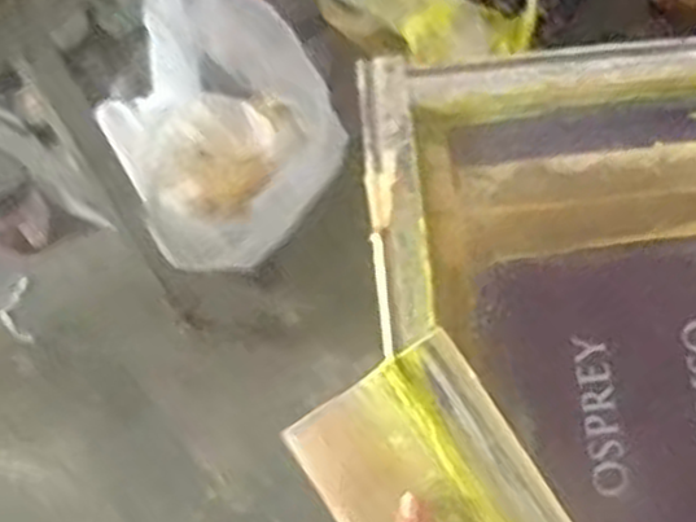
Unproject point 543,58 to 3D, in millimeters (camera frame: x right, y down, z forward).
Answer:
(168, -169, 841)

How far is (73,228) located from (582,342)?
1.248 meters

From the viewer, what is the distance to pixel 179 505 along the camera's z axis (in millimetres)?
1590

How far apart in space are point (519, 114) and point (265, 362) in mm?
946

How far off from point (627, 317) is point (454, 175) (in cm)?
18.6

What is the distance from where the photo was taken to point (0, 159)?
1.787 m

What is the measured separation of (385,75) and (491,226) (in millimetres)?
154

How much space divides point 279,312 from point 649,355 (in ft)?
3.463

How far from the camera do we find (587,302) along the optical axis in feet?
2.501

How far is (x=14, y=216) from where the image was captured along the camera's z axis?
1818 millimetres

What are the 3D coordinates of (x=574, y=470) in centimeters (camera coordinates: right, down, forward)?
(16.8, 15.6, 70.8)

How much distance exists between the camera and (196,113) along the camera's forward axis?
178.2 cm

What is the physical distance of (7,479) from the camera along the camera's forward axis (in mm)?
1643

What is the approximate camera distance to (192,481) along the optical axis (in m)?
1.609

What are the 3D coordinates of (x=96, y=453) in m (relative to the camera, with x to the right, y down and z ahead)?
(-0.378, 0.309, 1.651)

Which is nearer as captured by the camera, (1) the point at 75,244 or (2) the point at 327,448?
(2) the point at 327,448

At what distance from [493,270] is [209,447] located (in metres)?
0.954

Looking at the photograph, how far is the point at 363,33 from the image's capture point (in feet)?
4.911

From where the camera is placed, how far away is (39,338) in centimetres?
176.0
